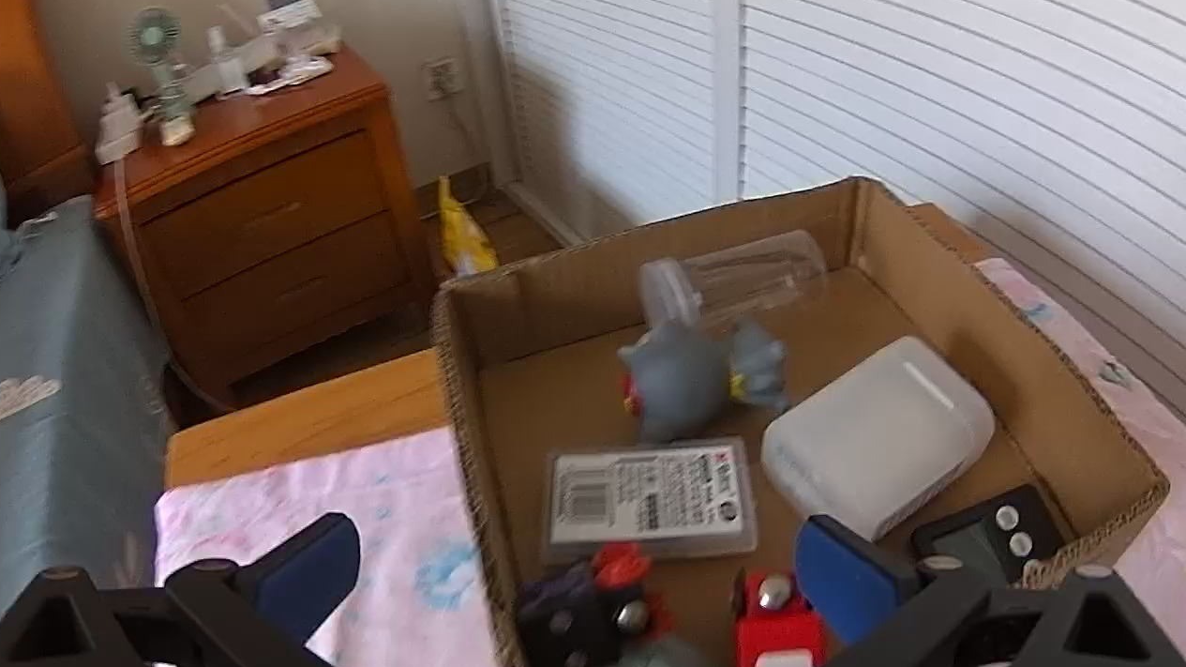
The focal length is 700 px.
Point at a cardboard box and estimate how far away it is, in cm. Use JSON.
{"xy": [456, 384], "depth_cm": 29.1}
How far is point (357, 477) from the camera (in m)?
0.346
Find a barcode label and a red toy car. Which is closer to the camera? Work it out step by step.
Barcode label: pixel (648, 496), depth ≈ 28.4 cm
Red toy car: pixel (774, 651), depth ≈ 20.0 cm
Comparison: 20.0 < 28.4
Answer: red toy car
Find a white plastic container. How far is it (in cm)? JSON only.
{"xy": [878, 449], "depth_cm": 25.4}
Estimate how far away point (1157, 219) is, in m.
0.365
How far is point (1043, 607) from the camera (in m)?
0.076
